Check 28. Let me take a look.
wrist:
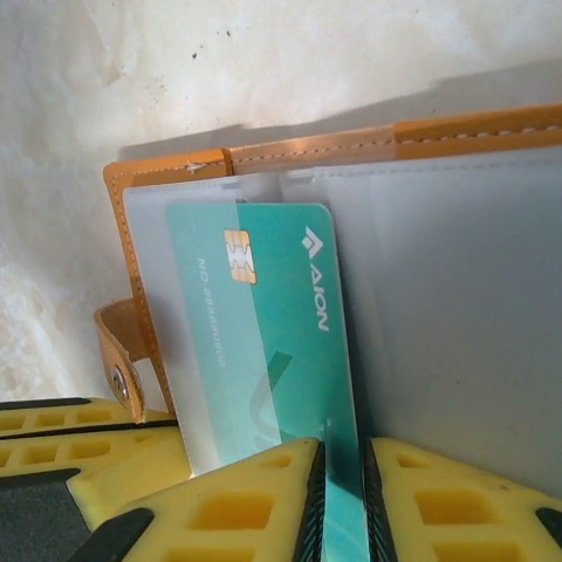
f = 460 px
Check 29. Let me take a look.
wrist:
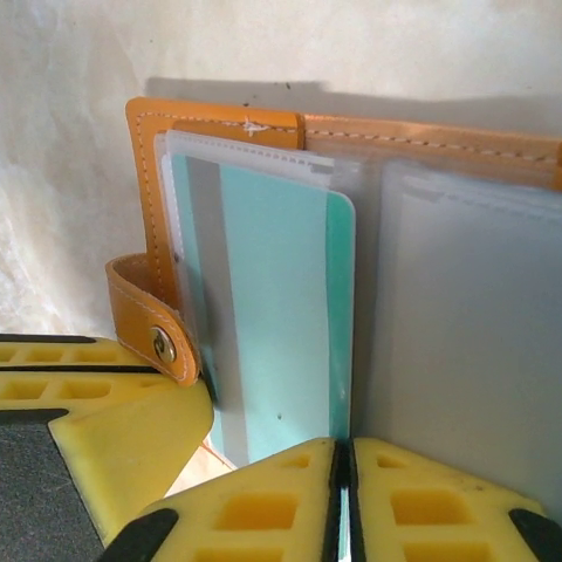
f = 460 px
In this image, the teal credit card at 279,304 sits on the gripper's left.
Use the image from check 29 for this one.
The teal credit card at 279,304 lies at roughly 92 mm from the camera.
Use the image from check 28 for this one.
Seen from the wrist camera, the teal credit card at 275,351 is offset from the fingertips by 14 mm to the left.
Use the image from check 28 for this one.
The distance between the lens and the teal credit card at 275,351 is 95 mm.
